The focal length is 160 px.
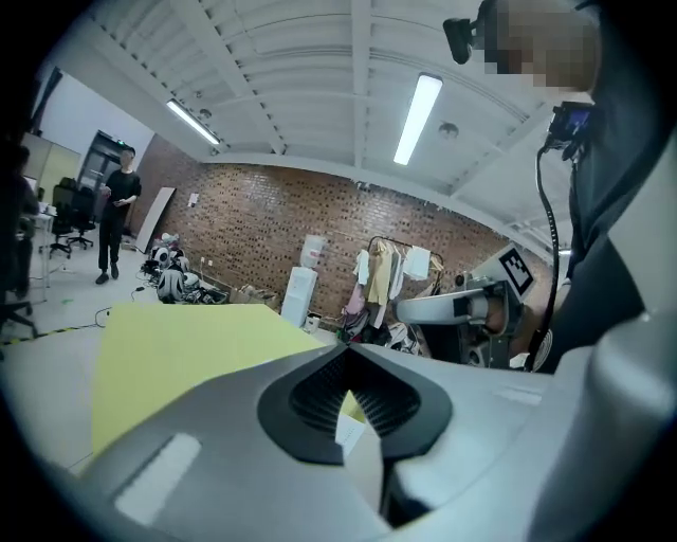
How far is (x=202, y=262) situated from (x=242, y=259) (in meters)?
1.022

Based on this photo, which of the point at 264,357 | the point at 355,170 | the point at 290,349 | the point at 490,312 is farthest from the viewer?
the point at 355,170

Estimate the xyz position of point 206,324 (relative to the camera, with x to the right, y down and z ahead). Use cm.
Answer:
(-42.6, 17.8, 38.9)

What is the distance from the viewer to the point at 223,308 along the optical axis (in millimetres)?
536

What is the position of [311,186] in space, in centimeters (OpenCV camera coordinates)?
(-54.7, -134.4, 247.3)

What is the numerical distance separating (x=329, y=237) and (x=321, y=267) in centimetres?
47.8

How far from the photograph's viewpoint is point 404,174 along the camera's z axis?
2.374m

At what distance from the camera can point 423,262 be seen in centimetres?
192.2

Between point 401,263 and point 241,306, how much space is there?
1.682 metres

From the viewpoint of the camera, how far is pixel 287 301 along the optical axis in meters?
2.108

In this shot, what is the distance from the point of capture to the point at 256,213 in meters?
2.505

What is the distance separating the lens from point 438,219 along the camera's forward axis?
2351 mm

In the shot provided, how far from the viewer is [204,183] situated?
2.597 meters

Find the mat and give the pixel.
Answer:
(180, 356)

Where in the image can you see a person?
(112,228)

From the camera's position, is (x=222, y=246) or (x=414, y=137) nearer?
(x=414, y=137)

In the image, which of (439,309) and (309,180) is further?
(309,180)

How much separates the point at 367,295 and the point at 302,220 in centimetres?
155.9

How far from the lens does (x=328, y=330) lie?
2406mm
